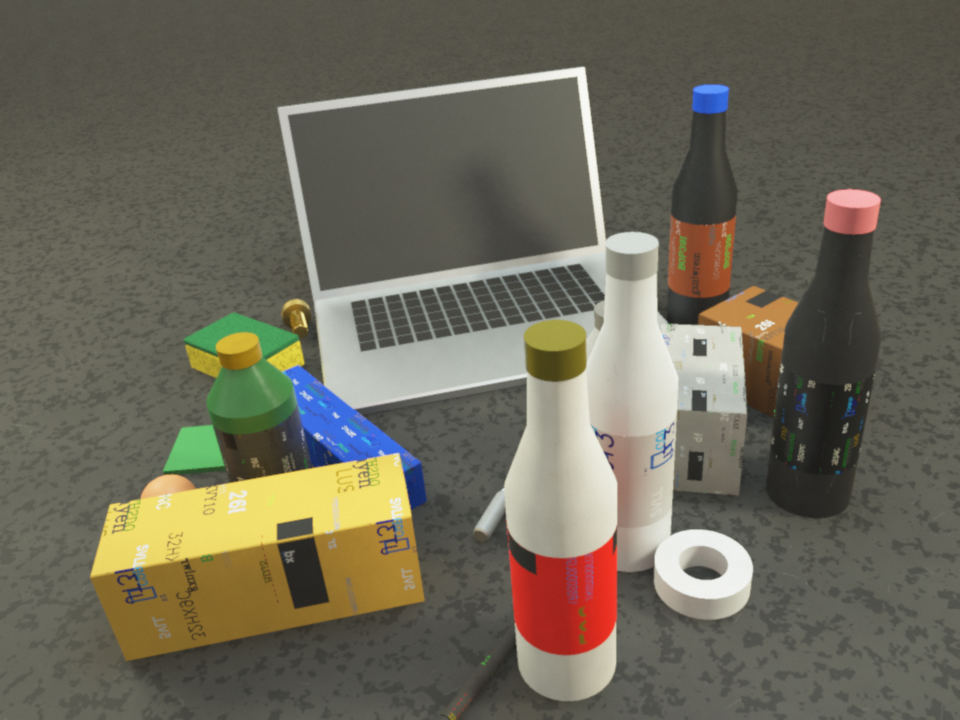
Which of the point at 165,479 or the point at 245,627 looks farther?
the point at 165,479

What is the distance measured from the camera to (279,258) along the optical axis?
108.9 cm

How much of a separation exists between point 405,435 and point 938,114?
44.14 inches

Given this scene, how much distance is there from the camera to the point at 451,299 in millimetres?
927

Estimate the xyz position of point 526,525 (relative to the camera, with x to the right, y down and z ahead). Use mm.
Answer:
(24, 85, 442)

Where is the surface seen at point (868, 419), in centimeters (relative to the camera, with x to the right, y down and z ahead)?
(32.2, 4.9, 71.1)

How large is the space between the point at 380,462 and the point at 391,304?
365mm

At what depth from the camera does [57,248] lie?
1176 mm

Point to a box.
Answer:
(708, 407)

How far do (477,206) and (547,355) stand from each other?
1.949ft

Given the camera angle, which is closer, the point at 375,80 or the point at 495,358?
the point at 495,358

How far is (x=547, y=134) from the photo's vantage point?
3.175 ft

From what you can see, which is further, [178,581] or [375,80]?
[375,80]

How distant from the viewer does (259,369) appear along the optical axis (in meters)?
0.61

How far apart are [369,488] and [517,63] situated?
5.073ft

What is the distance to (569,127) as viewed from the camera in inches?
38.22

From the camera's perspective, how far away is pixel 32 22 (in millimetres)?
3024

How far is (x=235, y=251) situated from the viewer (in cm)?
111.9
